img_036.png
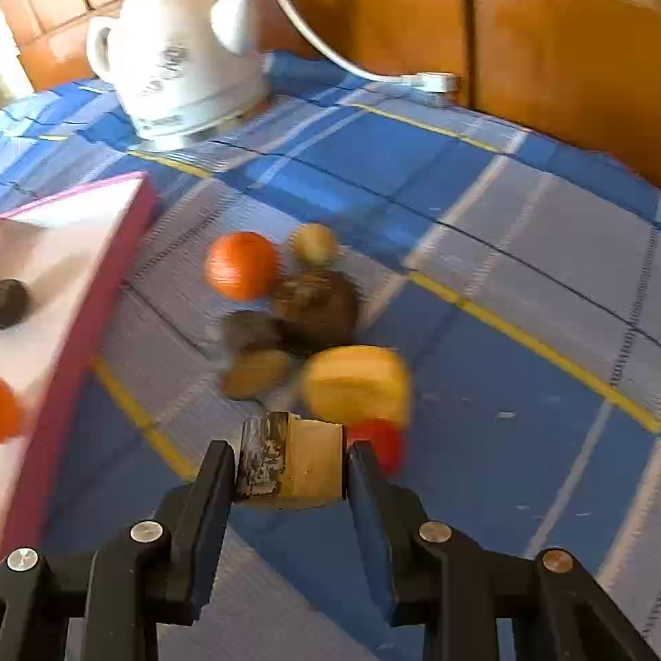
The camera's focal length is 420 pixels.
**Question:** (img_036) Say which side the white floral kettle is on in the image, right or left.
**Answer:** left

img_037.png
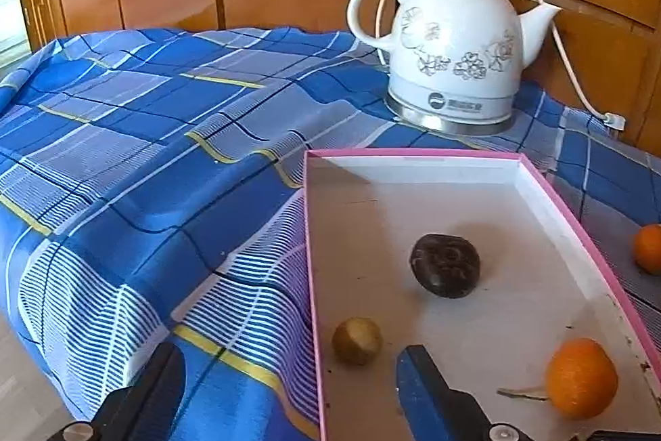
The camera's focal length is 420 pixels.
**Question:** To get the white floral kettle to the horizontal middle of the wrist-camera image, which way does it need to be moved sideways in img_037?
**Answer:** left

